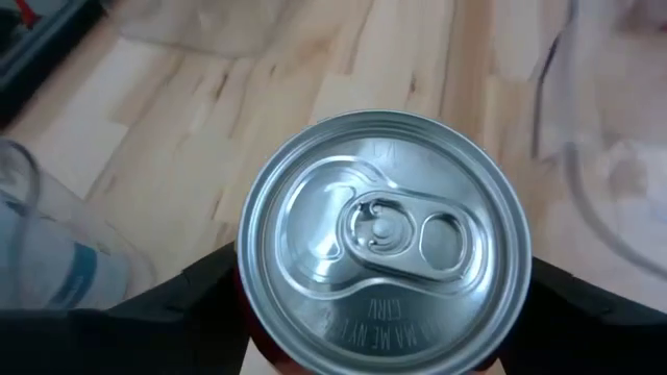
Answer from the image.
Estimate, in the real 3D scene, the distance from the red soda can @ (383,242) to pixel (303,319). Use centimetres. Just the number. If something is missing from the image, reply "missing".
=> 2.2
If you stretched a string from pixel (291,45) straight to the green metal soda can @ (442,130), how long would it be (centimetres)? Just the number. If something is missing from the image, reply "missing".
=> missing
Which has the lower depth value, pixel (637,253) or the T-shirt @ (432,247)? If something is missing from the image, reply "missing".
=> missing
